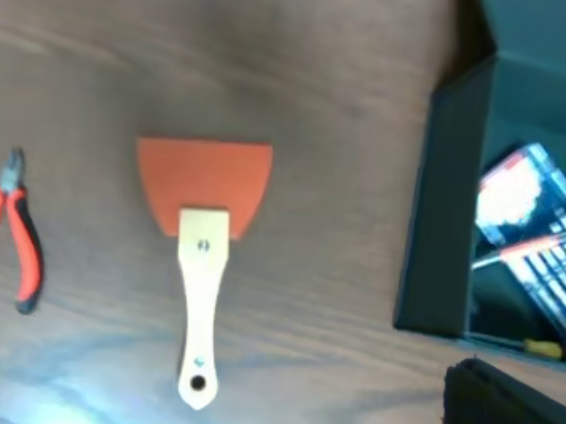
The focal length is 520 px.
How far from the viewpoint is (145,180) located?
1.136 feet

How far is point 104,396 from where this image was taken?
0.33 m

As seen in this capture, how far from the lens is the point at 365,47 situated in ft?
1.36

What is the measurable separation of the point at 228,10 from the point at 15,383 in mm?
306

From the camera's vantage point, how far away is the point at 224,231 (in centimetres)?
34.7

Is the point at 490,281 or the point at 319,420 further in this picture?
the point at 490,281

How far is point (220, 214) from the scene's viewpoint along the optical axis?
348 mm

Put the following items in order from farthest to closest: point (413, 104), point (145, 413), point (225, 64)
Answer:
1. point (413, 104)
2. point (225, 64)
3. point (145, 413)

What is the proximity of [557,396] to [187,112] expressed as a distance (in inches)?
13.20

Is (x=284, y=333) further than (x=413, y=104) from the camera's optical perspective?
No

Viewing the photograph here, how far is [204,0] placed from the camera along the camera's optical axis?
0.39 m

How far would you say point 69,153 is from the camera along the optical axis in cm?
34.4

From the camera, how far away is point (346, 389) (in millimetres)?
370

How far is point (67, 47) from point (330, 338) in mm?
281

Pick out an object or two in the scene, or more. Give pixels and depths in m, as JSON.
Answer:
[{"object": "scraper", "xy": [200, 255], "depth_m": 0.341}]

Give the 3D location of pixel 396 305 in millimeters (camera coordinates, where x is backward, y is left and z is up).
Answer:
(-386, -78, -66)

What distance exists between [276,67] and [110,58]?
12.4 cm

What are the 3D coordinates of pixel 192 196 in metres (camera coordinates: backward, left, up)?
(-0.352, 0.063, 0.010)
